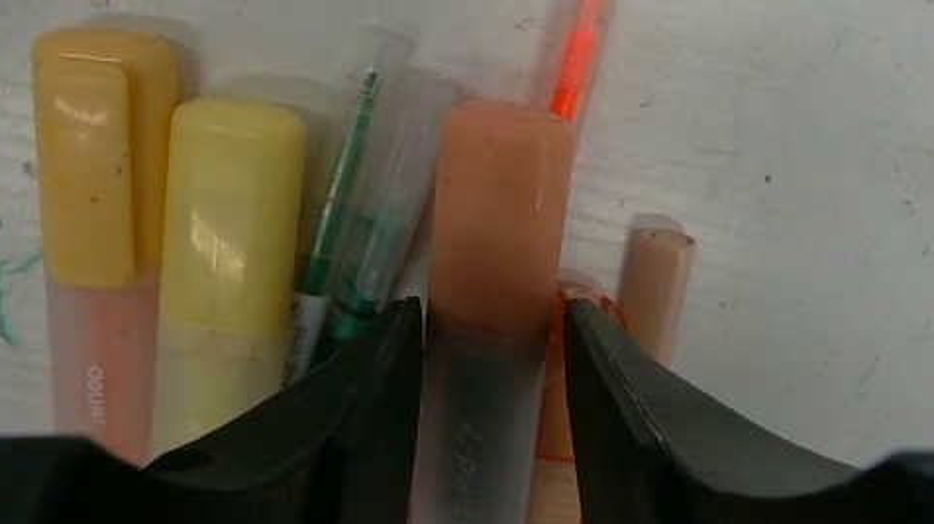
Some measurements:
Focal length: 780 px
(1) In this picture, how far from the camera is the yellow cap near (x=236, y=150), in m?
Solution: 0.132 m
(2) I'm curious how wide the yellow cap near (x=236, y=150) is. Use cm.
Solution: 2.3 cm
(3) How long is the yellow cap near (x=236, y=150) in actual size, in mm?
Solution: 41 mm
